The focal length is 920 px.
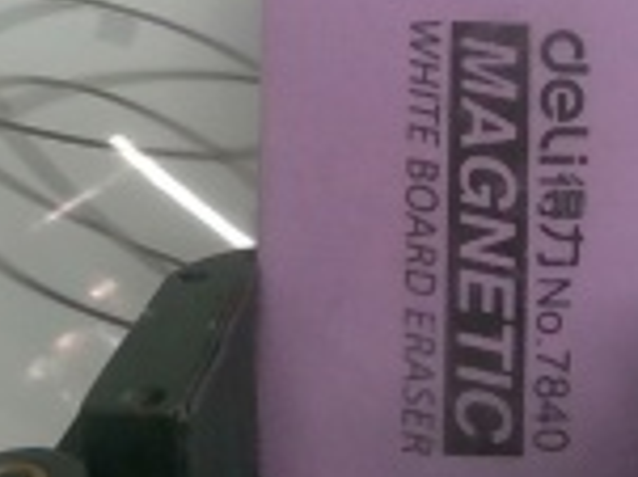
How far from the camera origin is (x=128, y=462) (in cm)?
6.9

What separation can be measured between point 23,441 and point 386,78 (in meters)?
0.083

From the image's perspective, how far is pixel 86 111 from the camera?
141mm

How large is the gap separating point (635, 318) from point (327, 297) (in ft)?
0.100

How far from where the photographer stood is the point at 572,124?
0.284ft

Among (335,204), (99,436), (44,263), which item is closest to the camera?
(99,436)

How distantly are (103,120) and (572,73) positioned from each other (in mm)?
78

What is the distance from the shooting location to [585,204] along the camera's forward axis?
0.285 feet

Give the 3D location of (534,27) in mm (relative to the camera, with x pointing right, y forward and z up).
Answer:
(21, 86, 20)

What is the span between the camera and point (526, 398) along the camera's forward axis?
0.292ft

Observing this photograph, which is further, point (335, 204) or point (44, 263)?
point (44, 263)

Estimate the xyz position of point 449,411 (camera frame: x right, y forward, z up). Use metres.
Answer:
(0.013, 0.090, -0.017)

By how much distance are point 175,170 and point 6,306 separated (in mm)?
32

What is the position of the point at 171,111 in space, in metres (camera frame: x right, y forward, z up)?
(-0.021, 0.139, 0.019)

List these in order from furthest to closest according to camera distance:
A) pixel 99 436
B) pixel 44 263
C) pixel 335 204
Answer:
pixel 44 263, pixel 335 204, pixel 99 436

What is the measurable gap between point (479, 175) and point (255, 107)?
5.6 centimetres

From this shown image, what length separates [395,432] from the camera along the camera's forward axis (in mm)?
91

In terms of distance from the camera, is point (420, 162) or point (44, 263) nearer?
point (420, 162)

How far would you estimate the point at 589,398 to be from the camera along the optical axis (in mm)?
89

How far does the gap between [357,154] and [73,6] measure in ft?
0.238

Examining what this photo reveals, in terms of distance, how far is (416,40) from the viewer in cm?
8.8

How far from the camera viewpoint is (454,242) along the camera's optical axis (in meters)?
0.088
